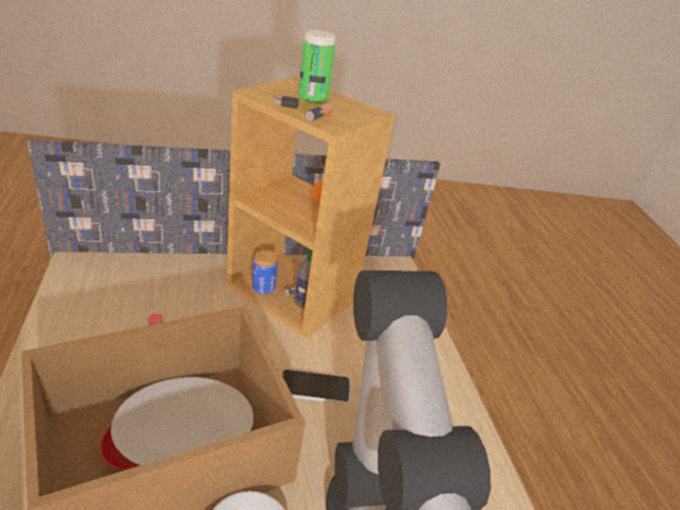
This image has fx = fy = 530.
**Question:** Does the camera see the plate located at (178, 418) at a greater distance than the point at (284, 304)?
a) No
b) Yes
**Answer:** a

**Question:** Of the two, the point at (90, 344) and the jar located at (264, 271), which one is farther back?
a) the point at (90, 344)
b) the jar located at (264, 271)
**Answer:** b

**Question:** Please report the distance between the lens and the phone located at (318, 386).
a) 113.7 cm
b) 53.2 cm
c) 242.9 cm
**Answer:** a

**Question:** Which is nearer in depth, the point at (316, 300) or the battery located at (319, 111)?
a) the point at (316, 300)
b) the battery located at (319, 111)
**Answer:** b

**Question:** Estimate, in the real 3D scene, the distance from the battery located at (319, 111) to the plate located at (178, 418).
a) 63.7 cm
b) 33.5 cm
c) 120.9 cm
d) 17.6 cm
**Answer:** a

**Question:** how far away is the jar located at (264, 271) from the phone located at (318, 386)
a) 20.1 cm
b) 31.9 cm
c) 12.6 cm
**Answer:** b

**Question:** What's the length of the vector from the point at (335, 387) to the point at (90, 344)?
a) 87.7 cm
b) 49.7 cm
**Answer:** b

